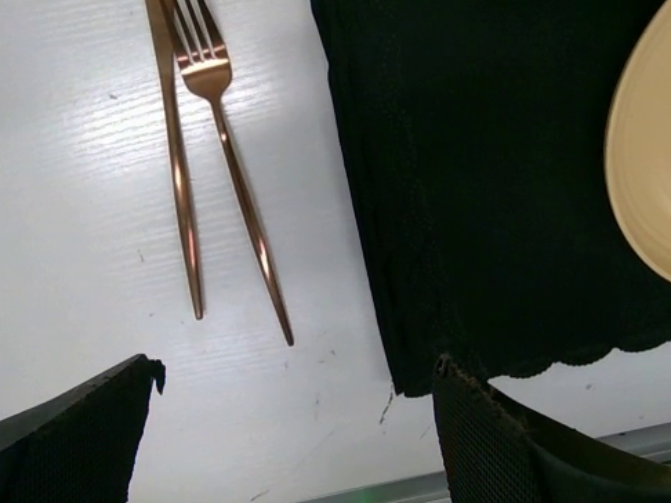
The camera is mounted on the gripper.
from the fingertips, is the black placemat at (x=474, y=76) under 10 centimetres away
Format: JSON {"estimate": false}
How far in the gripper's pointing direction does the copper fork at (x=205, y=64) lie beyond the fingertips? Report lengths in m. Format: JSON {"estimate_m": 0.198}
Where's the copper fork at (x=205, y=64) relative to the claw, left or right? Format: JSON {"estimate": "left"}
